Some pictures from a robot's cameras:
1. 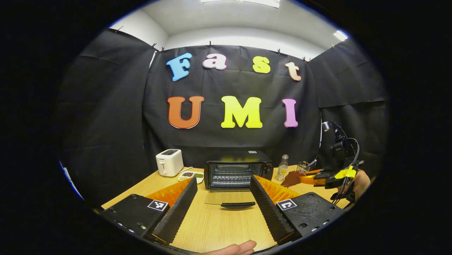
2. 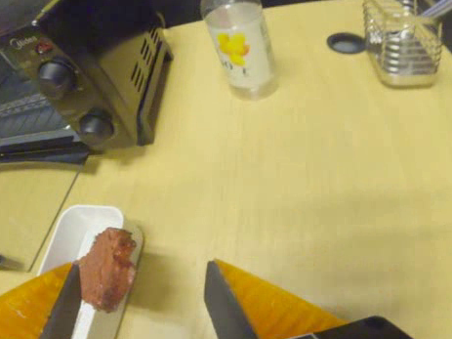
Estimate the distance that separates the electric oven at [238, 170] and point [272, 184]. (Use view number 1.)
distance from the electric oven at [238, 170] to point [272, 184] is roughly 61.3 cm

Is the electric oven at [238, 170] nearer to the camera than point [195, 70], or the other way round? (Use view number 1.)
Between point [195, 70] and the electric oven at [238, 170], the one more in the foreground is the electric oven at [238, 170].

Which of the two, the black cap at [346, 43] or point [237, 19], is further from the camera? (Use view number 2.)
From the camera's viewpoint, the farther of the black cap at [346, 43] and point [237, 19] is the black cap at [346, 43].

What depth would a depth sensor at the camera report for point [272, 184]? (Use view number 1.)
The camera depth at point [272, 184] is 10.8 cm.

